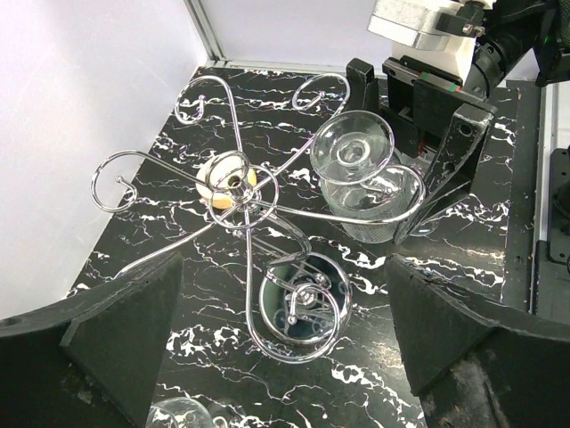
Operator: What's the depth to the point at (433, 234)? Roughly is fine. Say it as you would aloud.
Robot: fifty-five centimetres
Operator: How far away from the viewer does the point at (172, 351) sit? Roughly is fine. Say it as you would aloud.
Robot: fifty-five centimetres
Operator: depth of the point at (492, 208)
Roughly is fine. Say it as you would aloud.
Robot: fifty-five centimetres
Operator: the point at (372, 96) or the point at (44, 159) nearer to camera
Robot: the point at (372, 96)
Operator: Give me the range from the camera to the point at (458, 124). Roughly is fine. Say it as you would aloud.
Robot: twenty-three centimetres
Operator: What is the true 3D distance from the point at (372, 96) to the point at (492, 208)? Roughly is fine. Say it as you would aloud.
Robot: thirty-eight centimetres
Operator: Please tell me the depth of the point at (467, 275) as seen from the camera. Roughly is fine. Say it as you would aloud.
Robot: fifty-one centimetres
